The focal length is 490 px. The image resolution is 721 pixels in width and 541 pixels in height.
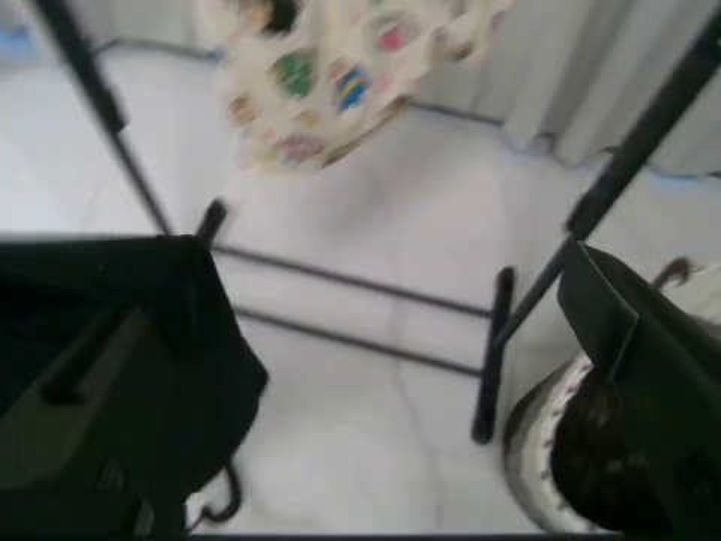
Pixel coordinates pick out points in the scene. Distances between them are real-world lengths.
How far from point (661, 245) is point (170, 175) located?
1.259 metres

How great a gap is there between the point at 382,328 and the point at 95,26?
1223 millimetres

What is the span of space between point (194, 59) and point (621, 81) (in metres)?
1.171

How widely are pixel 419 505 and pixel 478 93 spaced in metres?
1.029

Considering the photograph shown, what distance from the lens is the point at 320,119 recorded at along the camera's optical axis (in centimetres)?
50.0

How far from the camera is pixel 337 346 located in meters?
1.058

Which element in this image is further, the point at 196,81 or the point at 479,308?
the point at 196,81

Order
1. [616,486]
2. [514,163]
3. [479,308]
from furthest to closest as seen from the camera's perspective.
[514,163]
[479,308]
[616,486]

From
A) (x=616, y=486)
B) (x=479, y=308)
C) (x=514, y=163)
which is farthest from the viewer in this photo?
(x=514, y=163)

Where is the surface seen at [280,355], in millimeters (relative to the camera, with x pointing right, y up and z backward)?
(-173, -182, -1043)

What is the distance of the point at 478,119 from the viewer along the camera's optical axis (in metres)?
1.388

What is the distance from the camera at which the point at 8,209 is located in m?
1.178

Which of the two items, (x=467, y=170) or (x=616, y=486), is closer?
(x=616, y=486)

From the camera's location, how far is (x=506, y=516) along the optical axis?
901 millimetres

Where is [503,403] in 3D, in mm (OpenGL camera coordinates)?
(295, -274, -1007)

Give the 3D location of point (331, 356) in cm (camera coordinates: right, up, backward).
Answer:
(-6.3, -18.6, -104.6)

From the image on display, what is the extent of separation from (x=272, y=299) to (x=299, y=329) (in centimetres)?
10.1

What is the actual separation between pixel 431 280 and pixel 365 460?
429 mm

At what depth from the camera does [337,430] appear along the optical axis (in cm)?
97.1

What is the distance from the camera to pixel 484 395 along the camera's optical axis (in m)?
0.990

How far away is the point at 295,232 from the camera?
1.200 m

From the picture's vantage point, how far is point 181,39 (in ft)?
4.551

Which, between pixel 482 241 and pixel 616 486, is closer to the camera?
pixel 616 486
